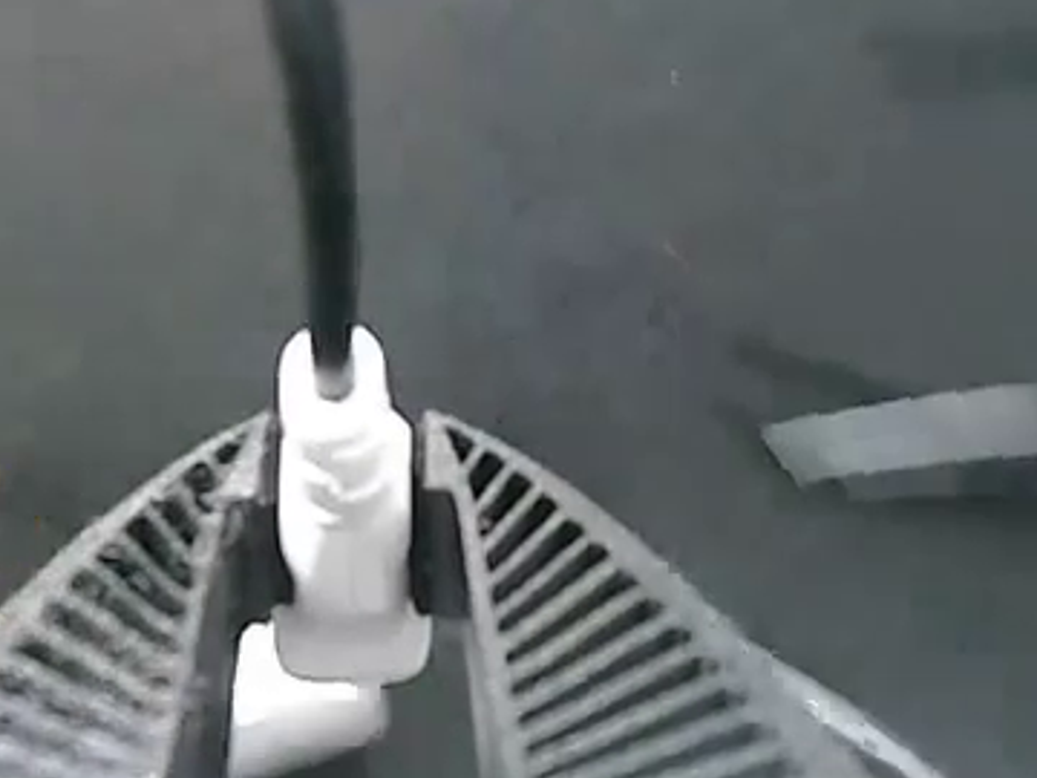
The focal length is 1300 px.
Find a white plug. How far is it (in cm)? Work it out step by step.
Pixel: (349, 629)
Edge pixels: (280, 507), (410, 507)
Span in pixels = 410 - 280 = 130 px
Physical span: about 1.2 cm
Depth = focal length * physical span / span in pixels = 1300 * 1.2 / 130 = 12.0 cm
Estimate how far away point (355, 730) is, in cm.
20.5
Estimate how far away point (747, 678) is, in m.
0.091
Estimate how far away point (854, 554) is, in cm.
22.8
